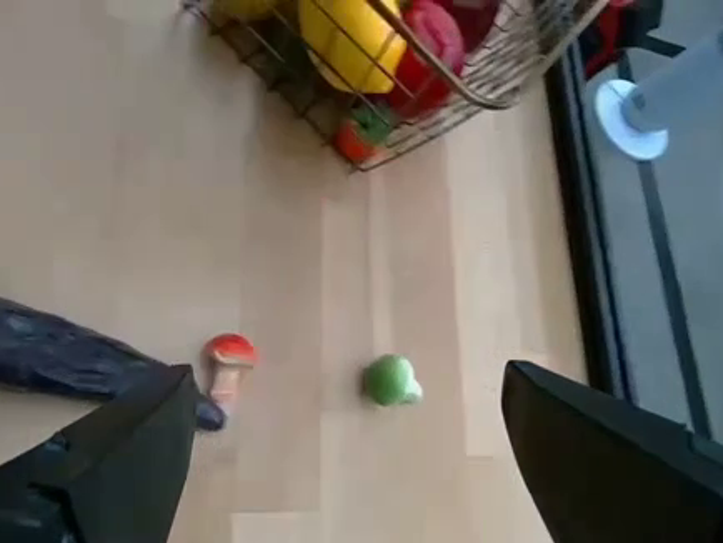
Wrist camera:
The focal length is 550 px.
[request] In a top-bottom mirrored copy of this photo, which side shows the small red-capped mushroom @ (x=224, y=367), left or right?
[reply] left
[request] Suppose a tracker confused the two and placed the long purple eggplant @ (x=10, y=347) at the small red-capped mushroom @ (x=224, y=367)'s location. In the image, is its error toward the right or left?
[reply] right
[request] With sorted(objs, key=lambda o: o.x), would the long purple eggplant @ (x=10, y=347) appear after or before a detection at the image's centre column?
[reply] before
